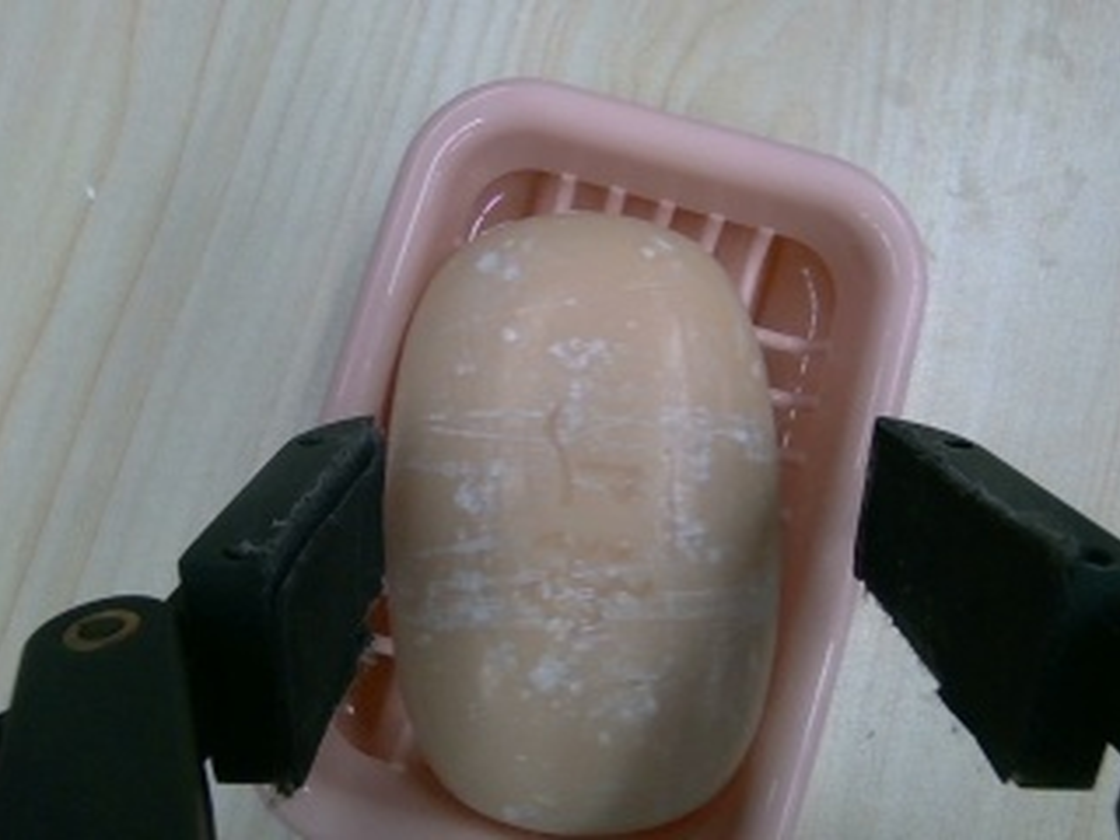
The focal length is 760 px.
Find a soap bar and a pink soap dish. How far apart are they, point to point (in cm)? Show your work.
Soap bar: pixel (586, 449), depth: about 10.1 cm
Pink soap dish: pixel (533, 148), depth: about 12.3 cm
Offset in the image plane: about 4.9 cm
Depth offset = 12.3 - 10.1 = 2.2 cm
Distance = sqrt(offset in the image plane^2 + depth offset^2) = sqrt(4.9^2 + 2.2^2) = 5.4 cm
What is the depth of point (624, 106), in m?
0.119
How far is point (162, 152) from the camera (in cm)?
15.2
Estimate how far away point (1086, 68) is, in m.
0.151
